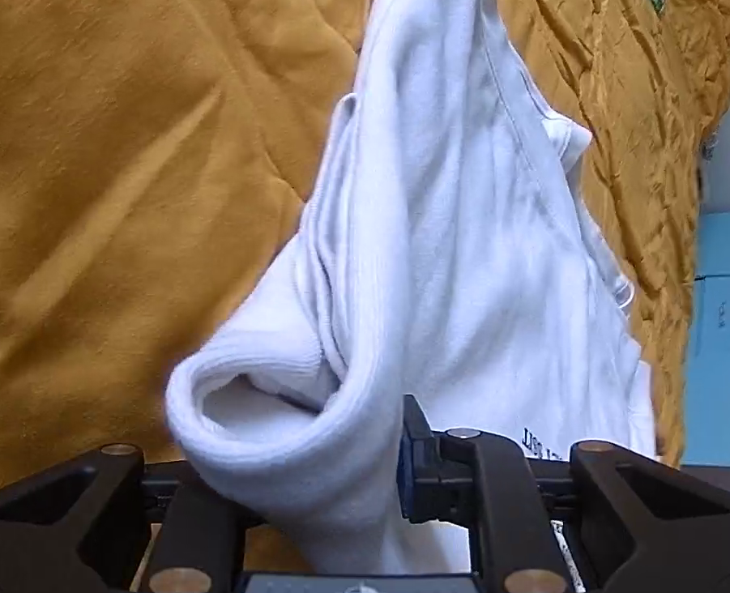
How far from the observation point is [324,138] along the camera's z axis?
166 millimetres

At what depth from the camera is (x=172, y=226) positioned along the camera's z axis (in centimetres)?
12.2

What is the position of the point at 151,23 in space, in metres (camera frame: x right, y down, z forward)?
(-0.044, -0.056, 0.110)

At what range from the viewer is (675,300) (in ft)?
2.838

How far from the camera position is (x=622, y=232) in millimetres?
558

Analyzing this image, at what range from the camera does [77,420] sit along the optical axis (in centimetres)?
11.3

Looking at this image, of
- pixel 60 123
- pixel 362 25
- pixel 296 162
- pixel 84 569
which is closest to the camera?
pixel 84 569

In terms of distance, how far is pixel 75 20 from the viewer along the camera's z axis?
0.095 m

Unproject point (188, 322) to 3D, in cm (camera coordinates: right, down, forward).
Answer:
(-3.8, 0.6, 12.6)

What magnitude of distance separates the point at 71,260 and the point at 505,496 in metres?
0.089

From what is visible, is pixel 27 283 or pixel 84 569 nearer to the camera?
pixel 84 569

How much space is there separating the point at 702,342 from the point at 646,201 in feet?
5.240

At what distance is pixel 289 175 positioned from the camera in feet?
0.508

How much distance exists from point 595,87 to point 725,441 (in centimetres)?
166.1

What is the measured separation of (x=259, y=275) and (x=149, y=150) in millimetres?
39

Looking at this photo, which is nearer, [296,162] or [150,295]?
[150,295]

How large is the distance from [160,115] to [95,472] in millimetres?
72

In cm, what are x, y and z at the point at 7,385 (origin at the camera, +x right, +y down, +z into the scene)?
(-7.0, 1.8, 10.4)

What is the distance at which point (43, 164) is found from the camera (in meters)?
0.100

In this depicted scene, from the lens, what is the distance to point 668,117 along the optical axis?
36.34 inches

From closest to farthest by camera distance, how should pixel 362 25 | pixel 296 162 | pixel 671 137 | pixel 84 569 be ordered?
pixel 84 569
pixel 296 162
pixel 362 25
pixel 671 137

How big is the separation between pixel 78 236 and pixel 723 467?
202.3 cm

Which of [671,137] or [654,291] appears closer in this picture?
[654,291]
